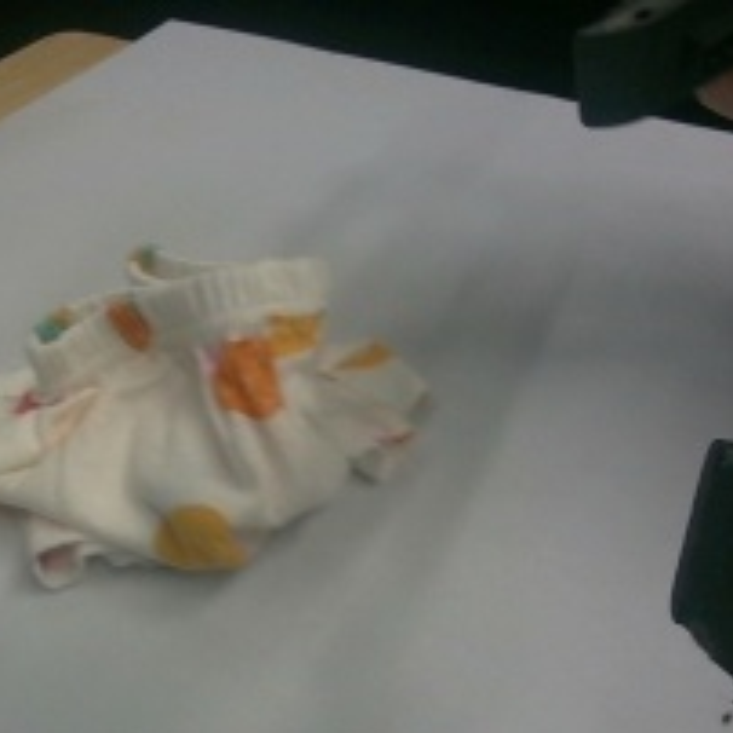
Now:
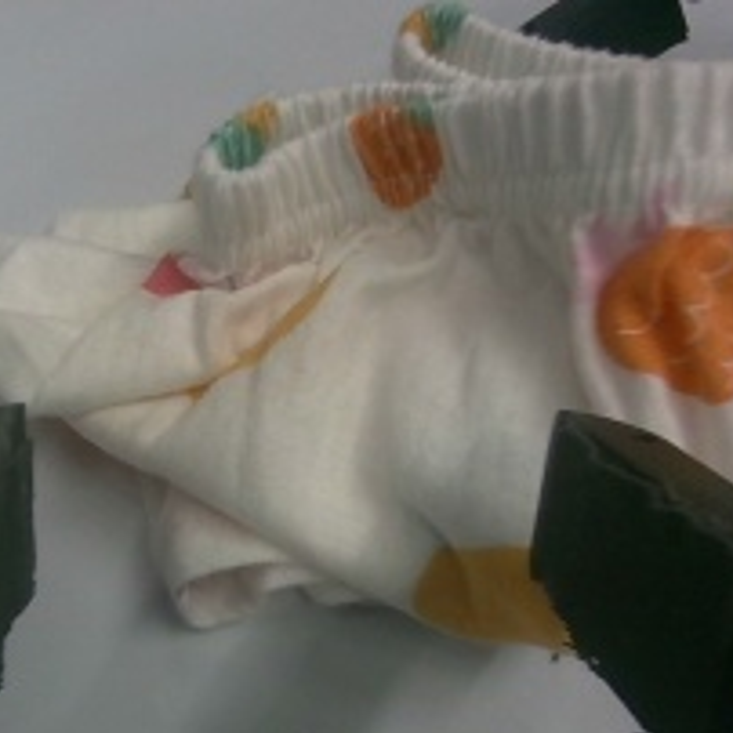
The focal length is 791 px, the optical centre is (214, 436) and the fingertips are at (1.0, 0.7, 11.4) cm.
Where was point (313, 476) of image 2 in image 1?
[96, 492]
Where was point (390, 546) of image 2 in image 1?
[137, 522]
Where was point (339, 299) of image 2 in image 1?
[103, 401]
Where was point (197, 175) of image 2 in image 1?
[26, 349]
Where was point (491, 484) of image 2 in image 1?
[177, 479]
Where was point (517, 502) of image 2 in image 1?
[187, 486]
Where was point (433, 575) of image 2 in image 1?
[160, 534]
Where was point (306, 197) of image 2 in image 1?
[90, 352]
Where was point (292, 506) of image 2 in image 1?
[84, 508]
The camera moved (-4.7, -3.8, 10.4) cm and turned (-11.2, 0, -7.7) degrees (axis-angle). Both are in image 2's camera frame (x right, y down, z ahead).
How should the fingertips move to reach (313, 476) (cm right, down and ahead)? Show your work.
In image 1: (96, 492)
Lens distortion: small
Corrected for the turn = (96, 492) rotated by (11.2, 0, 7.7) degrees = (99, 321)
Shift in x = 99 − 313 = -214 px
Pixels from centre = 99 − 214 = -115 px
Depth = (focal length × move right − pixels from centre × move ahead) ÷ shift = (791 × (-4.7) − (-115) × 10.4) ÷ (-214) = (-3717.7 − (-1196)) ÷ (-214) = -2521.7 ÷ (-214) = 11.8 cm
Right of the camera = (x − centre x) × depth ÷ focal length = (313 − 214) × 11.8 ÷ 791 = 1.5 cm
Down from the camera = (y − centre y) × depth ÷ focal length = (476 − 436) × 11.8 ÷ 791 = 0.6 cm
From the fingertips = (right, down, depth) − fingertips = (1.5, 0.6, 11.8) − (1.0, 0.7, 11.4) = (0.5, -0.1, 0.4) cm
Between the fingers? yes
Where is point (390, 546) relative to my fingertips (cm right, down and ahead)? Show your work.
In image 1: (137, 522)
Lens distortion: small
Corrected for the turn = (137, 522) rotated by (11.2, 0, 7.7) degrees = (137, 356)
Shift in x = 137 − 390 = -253 px
Pixels from centre = 137 − 214 = -77 px
Depth = (focal length × move right − pixels from centre × move ahead) ÷ shift = (791 × (-4.7) − (-77) × 10.4) ÷ (-253) = (-3717.7 − (-800.8)) ÷ (-253) = -2916.9 ÷ (-253) = 11.5 cm
Right of the camera = (x − centre x) × depth ÷ focal length = (390 − 214) × 11.5 ÷ 791 = 2.6 cm
Down from the camera = (y − centre y) × depth ÷ focal length = (546 − 436) × 11.5 ÷ 791 = 1.6 cm
From the fingertips = (right, down, depth) − fingertips = (2.6, 1.6, 11.5) − (1.0, 0.7, 11.4) = (1.6, 0.9, 0.1) cm
Between the fingers? yes
